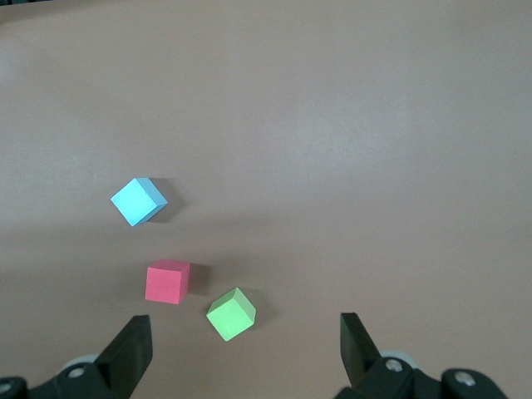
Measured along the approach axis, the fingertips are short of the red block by 386 mm.
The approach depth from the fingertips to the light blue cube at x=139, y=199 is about 387 mm.
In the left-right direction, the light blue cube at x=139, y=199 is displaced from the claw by 204 mm to the left.
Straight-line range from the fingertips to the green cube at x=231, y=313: 417 mm.
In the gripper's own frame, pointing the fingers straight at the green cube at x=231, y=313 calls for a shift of 49 mm to the left and 180 mm down.
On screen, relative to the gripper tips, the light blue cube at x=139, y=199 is higher.
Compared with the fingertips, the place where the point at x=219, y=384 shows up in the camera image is lower.
